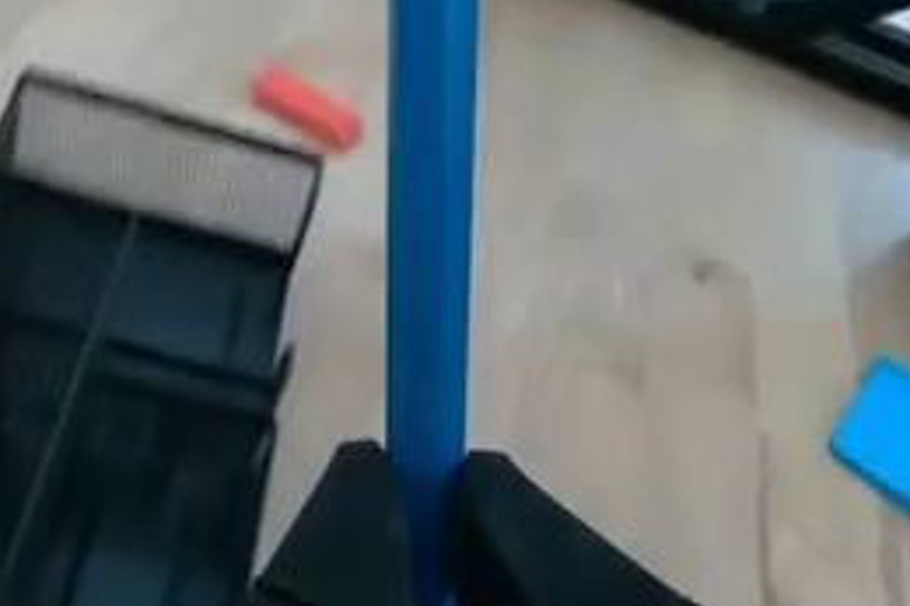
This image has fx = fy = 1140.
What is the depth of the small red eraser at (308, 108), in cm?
48.5
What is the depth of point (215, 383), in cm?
31.0
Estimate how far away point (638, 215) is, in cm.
50.2
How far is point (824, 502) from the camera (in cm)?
41.1
